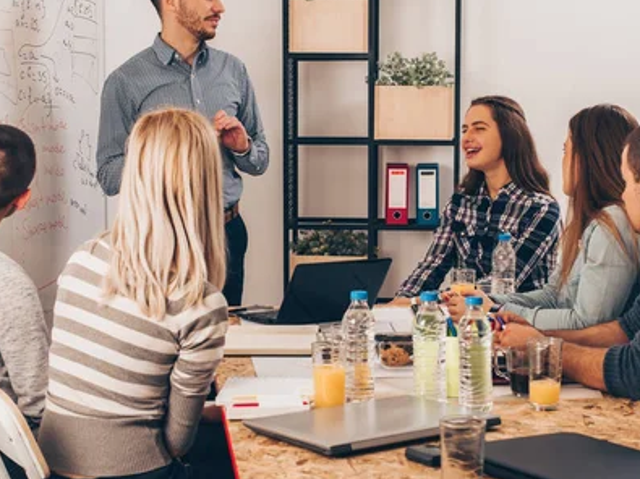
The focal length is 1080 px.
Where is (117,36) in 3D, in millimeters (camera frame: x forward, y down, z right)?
(4752, -885, -882)

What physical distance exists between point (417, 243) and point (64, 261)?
1.64 meters

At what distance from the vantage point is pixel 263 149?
4.01m

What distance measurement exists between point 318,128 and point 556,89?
1.07m

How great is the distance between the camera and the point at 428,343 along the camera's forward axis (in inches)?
78.4

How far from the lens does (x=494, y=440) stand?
63.8 inches

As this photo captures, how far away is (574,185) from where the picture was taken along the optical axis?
2.64 metres

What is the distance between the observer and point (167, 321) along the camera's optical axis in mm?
1851

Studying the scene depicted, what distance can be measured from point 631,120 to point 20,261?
2.00 metres

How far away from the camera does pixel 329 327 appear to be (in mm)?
2056

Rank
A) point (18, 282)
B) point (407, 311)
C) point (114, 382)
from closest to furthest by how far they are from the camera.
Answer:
point (114, 382), point (18, 282), point (407, 311)

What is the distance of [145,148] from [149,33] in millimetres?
2932

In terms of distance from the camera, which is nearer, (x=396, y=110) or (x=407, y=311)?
(x=407, y=311)

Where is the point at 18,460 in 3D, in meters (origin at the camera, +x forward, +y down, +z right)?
(1.79, 0.36, -0.50)

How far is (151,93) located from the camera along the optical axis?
3.94 metres

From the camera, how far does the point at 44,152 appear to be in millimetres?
3762

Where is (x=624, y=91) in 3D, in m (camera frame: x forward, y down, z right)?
(4.84, -0.66, 1.36)

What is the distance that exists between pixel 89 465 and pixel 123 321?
0.88ft

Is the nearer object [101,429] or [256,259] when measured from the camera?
[101,429]

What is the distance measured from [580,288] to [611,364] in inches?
20.9

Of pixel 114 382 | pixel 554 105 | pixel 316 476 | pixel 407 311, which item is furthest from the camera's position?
pixel 554 105

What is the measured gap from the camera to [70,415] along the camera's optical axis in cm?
191

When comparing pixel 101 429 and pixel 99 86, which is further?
pixel 99 86
